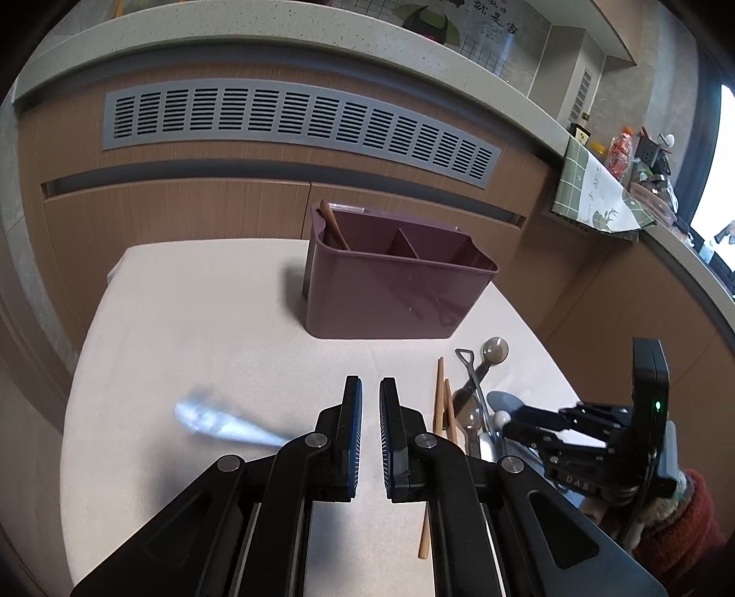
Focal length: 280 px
Of the blurred steel spoon at [221, 420] and pixel [206, 123], the camera is closer to the blurred steel spoon at [221, 420].
For the grey vent at [299, 122] versus the white cloth at [193, 322], closer to the camera is the white cloth.
The z-distance from the camera to the purple divided utensil holder at [391, 285] is 25 centimeters.
From the lens, pixel [364, 477] is about 19 centimeters away.
From the look of it, pixel [363, 260] is 22 centimeters from the camera.
The real-world distance between the white cloth at [193, 322] and the blurred steel spoon at [221, 420] is approximately 11 centimeters.
From the look of it, pixel [164, 355] is 21 centimeters from the camera.
